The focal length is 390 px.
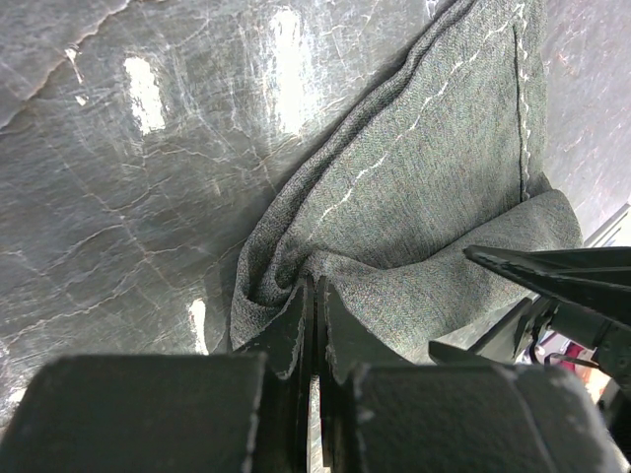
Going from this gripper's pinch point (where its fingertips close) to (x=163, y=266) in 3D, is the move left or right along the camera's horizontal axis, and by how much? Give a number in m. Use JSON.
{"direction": "left", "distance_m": 0.047}

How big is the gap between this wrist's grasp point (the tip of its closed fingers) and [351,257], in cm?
3.3

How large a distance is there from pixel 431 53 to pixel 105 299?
0.486 feet

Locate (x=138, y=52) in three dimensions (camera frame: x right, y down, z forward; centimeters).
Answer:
(-4.4, -4.5, 9.2)

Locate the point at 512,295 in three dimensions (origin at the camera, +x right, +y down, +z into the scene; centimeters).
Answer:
(11.2, 3.3, 22.6)

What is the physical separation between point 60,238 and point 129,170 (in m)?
0.024

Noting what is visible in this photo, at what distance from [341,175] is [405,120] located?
40 mm

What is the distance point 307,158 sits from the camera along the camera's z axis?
14.0 cm

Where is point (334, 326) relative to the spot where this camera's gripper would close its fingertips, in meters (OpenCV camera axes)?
(0.005, 0.003, -0.054)

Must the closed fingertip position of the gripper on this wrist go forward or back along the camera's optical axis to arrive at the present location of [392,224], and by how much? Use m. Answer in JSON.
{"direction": "forward", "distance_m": 0.040}

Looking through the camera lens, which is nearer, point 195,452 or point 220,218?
point 195,452

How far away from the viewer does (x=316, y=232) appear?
0.154 m

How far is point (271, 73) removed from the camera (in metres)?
0.117

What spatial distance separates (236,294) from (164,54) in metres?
0.079

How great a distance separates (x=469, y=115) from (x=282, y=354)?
0.553ft

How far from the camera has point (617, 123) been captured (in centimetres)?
39.9

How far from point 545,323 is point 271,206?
0.483 meters

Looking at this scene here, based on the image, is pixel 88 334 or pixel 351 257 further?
pixel 351 257

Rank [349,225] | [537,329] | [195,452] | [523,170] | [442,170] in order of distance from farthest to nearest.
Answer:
[537,329] > [523,170] > [442,170] > [349,225] > [195,452]

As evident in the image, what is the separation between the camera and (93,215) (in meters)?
0.100

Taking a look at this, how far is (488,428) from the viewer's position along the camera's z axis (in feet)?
0.101

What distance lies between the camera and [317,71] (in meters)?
0.128

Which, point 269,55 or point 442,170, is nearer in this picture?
point 269,55

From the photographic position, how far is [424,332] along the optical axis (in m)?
0.182

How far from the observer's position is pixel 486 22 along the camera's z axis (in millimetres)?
172

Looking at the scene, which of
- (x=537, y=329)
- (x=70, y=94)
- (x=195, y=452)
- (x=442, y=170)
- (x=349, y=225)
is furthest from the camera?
(x=537, y=329)

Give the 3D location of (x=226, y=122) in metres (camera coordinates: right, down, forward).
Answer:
(-0.028, -0.034, 0.114)
